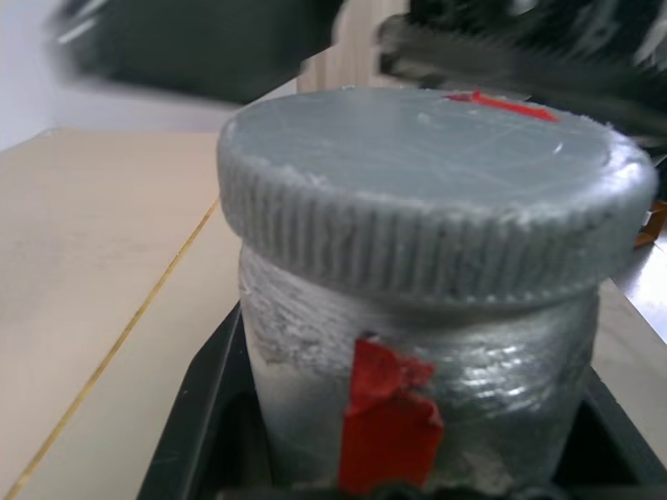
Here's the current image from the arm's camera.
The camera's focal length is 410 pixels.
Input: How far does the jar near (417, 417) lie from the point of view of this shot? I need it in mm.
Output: 60 millimeters
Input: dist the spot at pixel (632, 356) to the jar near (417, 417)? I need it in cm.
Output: 30.3 centimeters
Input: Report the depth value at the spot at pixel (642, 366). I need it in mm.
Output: 277 millimeters
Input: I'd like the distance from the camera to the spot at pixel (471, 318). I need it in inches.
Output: 2.2 inches
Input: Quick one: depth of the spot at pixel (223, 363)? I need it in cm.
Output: 6.5 centimeters
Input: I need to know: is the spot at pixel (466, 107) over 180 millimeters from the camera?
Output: no
